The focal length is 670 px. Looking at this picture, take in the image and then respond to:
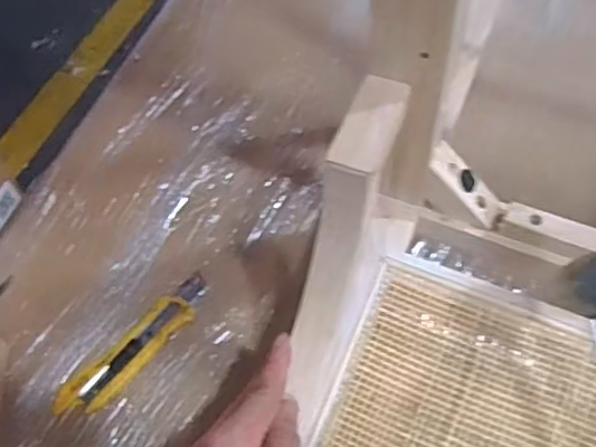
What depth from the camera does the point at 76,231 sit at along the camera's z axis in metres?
0.636

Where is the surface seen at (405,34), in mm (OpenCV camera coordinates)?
(62, -110, 395)

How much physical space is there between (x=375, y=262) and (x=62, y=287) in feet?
0.951

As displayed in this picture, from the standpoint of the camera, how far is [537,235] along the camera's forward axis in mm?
516

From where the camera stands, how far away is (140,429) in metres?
0.544

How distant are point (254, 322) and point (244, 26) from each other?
366mm

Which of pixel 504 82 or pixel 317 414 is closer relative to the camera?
pixel 317 414

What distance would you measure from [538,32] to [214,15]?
1.182ft

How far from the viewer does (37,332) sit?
0.585 m

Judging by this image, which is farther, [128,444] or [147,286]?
[147,286]

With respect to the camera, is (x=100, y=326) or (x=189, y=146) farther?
(x=189, y=146)

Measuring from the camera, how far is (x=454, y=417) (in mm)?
484

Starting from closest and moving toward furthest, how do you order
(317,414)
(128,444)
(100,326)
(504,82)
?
(317,414)
(128,444)
(100,326)
(504,82)

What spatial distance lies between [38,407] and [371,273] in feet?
0.985

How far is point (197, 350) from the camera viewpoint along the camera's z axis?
1.888 feet

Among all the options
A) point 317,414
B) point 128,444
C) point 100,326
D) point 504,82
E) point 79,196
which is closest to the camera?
point 317,414

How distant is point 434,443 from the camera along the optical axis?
0.479 metres

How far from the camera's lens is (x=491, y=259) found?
0.614m

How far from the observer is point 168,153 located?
26.59 inches

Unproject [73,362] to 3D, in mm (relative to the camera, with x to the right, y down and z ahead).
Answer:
(-194, 120, 574)

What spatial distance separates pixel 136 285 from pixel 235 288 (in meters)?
0.091

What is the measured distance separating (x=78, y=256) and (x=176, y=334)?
12.8cm

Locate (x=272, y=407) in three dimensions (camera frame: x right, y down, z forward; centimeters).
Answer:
(-1.7, 12.4, 45.5)
